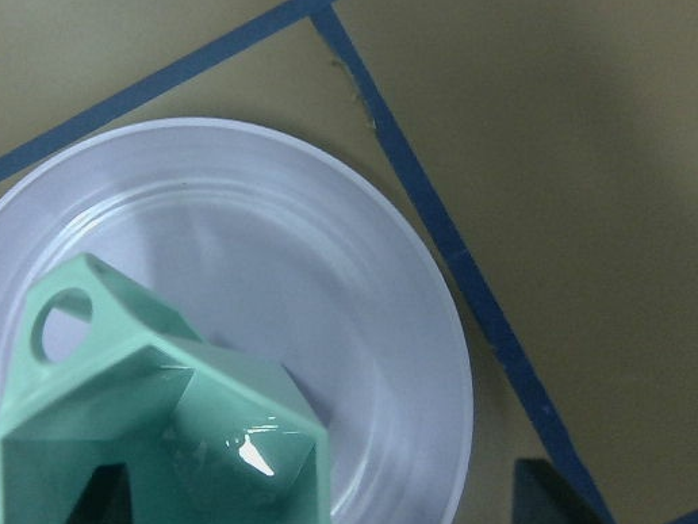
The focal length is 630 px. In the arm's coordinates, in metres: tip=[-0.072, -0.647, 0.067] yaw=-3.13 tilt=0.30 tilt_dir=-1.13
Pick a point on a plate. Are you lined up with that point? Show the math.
Plate: pixel (284, 257)
Spot straight below the gripper: (317, 475)
Error right in the image ≈ -0.014 m
Error up in the image ≈ 0.066 m
Image right, in the arm's axes = (cos(yaw), sin(yaw)) = (cos(-3.13), sin(-3.13)) = (-1.000, -0.012)
Image up, in the arm's axes = (-sin(yaw), cos(yaw)) = (0.012, -1.000)
Move = error right × image right + error up × image up = -0.014 × (-1.000, -0.012) + 0.066 × (0.012, -1.000) = (0.015, -0.066) m
New position = tip + move = (-0.072, -0.647) + (0.015, -0.066) = (-0.057, -0.713) m
Length of the move = √(0.015² + (-0.066)²) = 0.068 m
Lined up (within 0.02 m)? 0.068 ≥ 0.02, so no
